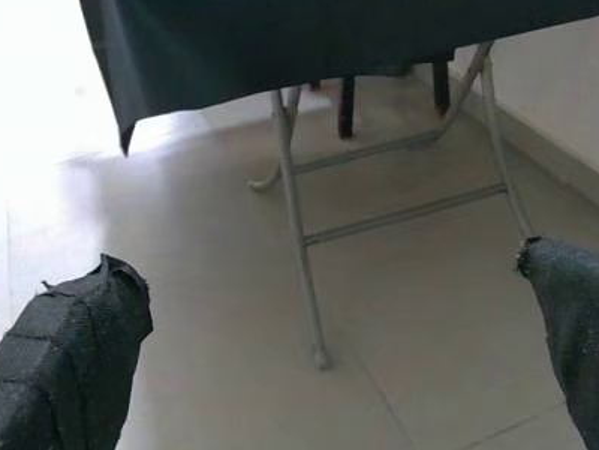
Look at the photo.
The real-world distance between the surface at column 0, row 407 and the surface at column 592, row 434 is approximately 7.7 cm.
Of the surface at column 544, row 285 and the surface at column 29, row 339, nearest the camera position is the surface at column 29, row 339.
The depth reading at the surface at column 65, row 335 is 7.5 cm.
